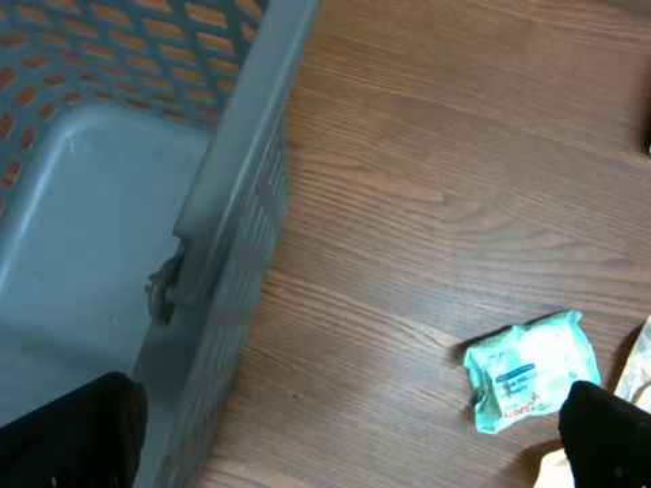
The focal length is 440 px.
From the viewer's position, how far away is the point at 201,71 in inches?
11.99

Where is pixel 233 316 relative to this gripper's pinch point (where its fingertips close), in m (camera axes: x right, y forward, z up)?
(-0.067, 0.215, -0.016)

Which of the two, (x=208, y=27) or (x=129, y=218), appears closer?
(x=208, y=27)

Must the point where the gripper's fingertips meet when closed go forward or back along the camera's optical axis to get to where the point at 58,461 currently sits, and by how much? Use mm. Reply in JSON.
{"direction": "back", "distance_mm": 21}

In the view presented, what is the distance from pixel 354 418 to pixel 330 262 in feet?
0.455

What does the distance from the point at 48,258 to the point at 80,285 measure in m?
0.039

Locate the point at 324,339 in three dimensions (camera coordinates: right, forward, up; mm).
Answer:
(0, 395, -86)

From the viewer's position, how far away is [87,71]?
0.360 metres

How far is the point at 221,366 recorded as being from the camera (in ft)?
1.058

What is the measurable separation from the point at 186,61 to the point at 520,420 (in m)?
0.388

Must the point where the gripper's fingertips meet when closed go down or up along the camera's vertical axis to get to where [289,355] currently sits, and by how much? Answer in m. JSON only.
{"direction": "down", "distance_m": 0.066}

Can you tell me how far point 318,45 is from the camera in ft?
1.464

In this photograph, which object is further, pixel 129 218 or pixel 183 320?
pixel 129 218

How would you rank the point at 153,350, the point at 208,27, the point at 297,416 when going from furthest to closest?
the point at 297,416 > the point at 208,27 > the point at 153,350

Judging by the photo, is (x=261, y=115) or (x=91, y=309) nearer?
(x=261, y=115)

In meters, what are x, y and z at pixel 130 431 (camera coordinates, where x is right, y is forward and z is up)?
(-0.042, 0.098, -0.041)

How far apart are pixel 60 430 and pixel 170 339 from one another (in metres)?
0.091

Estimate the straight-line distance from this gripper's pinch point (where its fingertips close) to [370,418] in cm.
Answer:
31.1

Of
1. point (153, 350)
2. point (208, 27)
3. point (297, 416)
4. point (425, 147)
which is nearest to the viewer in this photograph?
point (153, 350)

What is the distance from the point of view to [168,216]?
0.399 meters

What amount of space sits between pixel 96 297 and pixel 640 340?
0.472m

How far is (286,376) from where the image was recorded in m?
0.391

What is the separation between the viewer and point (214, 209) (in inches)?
6.33

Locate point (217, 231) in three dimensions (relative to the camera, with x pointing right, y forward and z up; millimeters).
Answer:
(-38, 160, 5)

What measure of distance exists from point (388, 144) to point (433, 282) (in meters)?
0.139

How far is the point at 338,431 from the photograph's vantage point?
0.381m

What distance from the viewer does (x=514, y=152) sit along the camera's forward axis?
415mm
